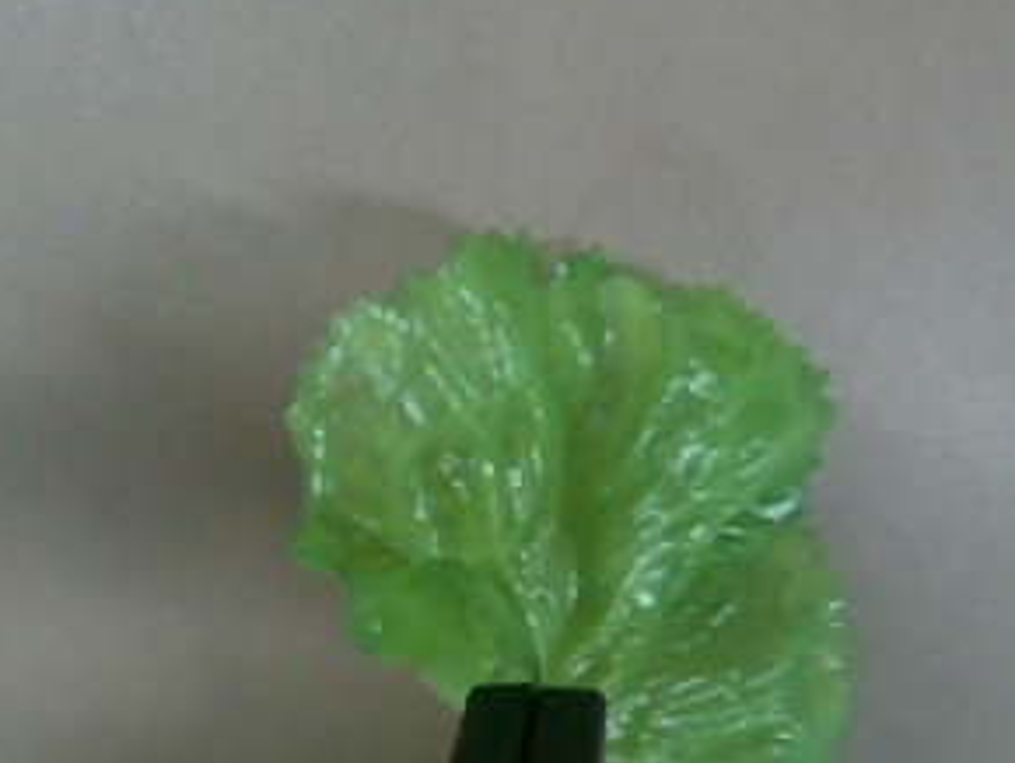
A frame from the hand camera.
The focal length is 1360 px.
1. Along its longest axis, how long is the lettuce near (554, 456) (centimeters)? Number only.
8.1
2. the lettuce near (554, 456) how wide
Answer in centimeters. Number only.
5.4
